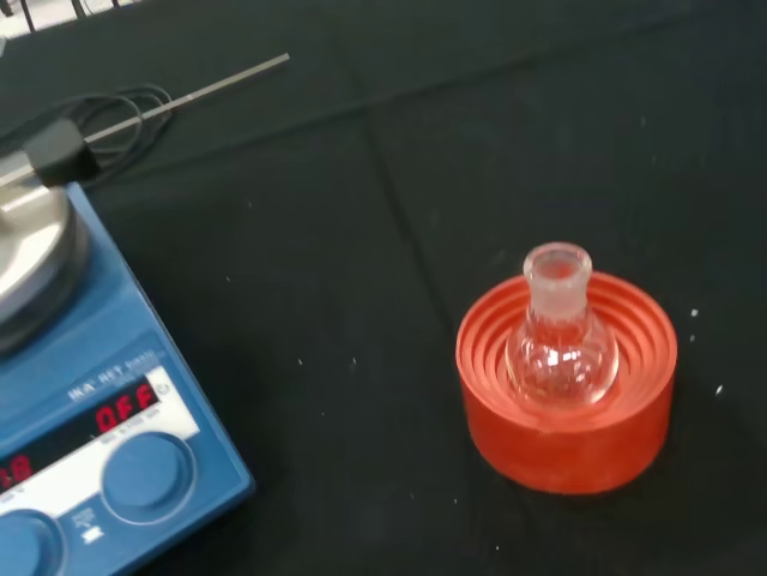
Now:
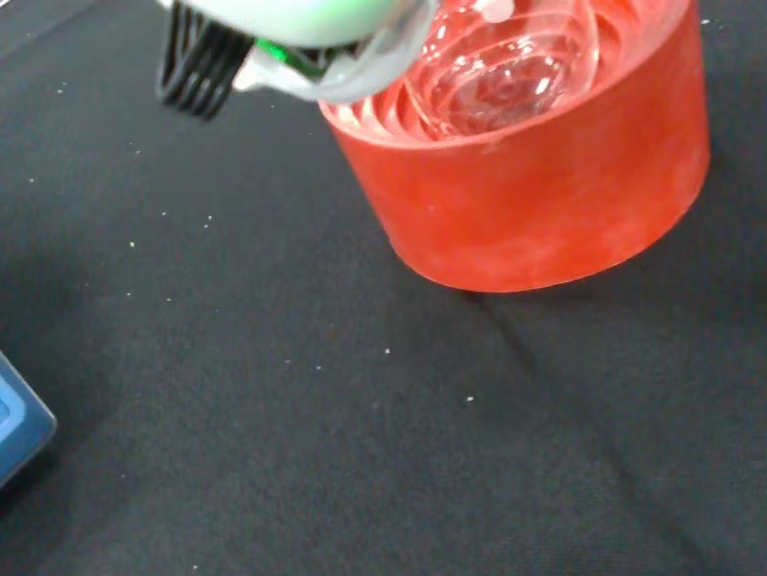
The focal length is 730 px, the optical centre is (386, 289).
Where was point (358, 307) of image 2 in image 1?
[442, 466]
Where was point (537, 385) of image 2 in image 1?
[535, 553]
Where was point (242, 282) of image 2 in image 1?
[372, 422]
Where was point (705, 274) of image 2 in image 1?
[640, 516]
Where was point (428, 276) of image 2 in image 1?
[488, 462]
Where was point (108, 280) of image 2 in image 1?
[284, 387]
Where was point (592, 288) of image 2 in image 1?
[579, 503]
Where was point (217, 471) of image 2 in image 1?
[346, 545]
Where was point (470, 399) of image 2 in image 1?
[497, 549]
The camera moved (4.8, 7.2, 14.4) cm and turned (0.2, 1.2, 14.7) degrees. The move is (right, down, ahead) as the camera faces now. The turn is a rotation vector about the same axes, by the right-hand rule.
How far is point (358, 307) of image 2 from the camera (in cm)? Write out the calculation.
In image 1: (442, 466)
Lens distortion: small
Without the rotation = (442, 466) rotated by (-0.2, -1.2, -14.7) degrees = (470, 450)
Disparity in y = 450 - 307 = 143 px
Pixels from centre = 450 - 289 = 161 px
Depth = (focal length * move down - pixels from centre * move ahead) / disparity = (730 * 7.2 - 161 * 14.4) / 143 = (5256 - 2318.4) / 143 = 2937.6 / 143 = 20.5 cm
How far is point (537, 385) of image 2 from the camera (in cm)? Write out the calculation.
In image 1: (535, 553)
Lens distortion: small
Without the rotation = (535, 553) rotated by (-0.2, -1.2, -14.7) degrees = (582, 510)
Disparity in y = 510 - 385 = 125 px
Pixels from centre = 510 - 289 = 221 px
Depth = (focal length * move down - pixels from centre * move ahead) / disparity = (730 * 7.2 - 221 * 14.4) / 125 = (5256 - 3182.4) / 125 = 2073.6 / 125 = 16.6 cm
